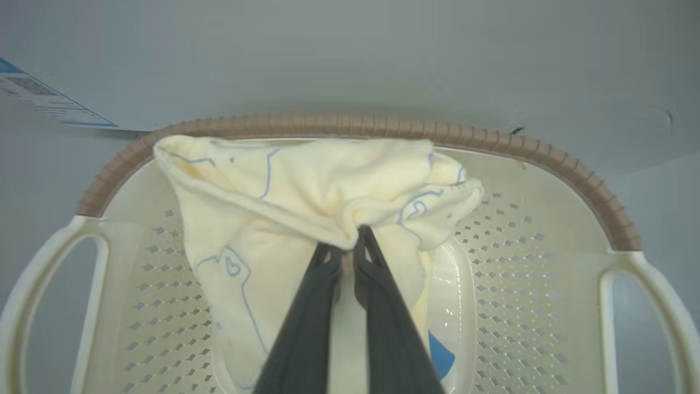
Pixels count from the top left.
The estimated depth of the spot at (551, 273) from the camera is 14.4 centimeters.
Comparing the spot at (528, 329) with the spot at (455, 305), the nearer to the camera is the spot at (528, 329).
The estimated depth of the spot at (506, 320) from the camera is 16.6 centimeters.
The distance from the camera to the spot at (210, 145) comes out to 13.3 centimeters.
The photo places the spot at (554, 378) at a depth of 13.4 centimeters.
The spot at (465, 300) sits 20.6 centimeters from the camera.
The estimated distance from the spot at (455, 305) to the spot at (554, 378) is 8.4 centimeters.
